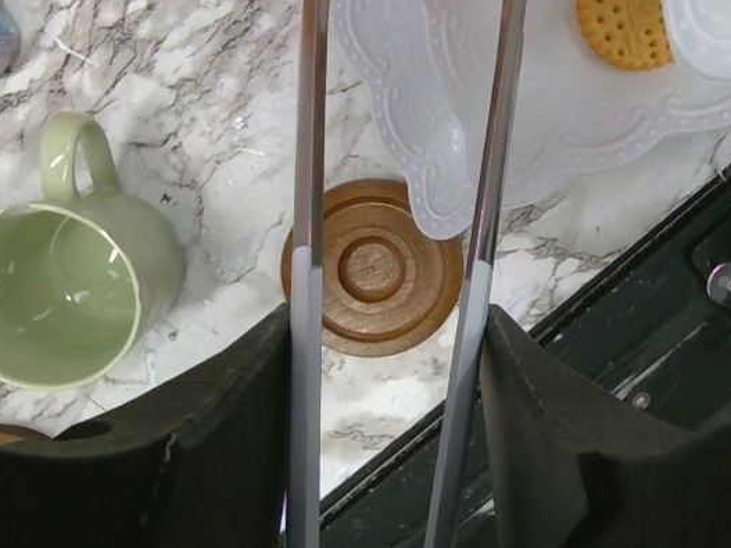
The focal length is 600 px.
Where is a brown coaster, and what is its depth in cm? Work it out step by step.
Pixel: (391, 269)
Opposite edges: (393, 182), (393, 354)
Size in pixels = 354 − 182 = 172 px
Real size ≈ 10.7 cm
Distance from the camera = focal length × real size ÷ size in pixels = 600 × 10.7 ÷ 172 = 37.3 cm
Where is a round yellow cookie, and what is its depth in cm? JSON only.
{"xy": [620, 10], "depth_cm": 21.5}
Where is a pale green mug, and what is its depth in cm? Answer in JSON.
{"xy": [65, 267], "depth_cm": 34.1}
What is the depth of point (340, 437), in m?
0.392
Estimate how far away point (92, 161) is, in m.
0.305
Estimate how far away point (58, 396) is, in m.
0.367
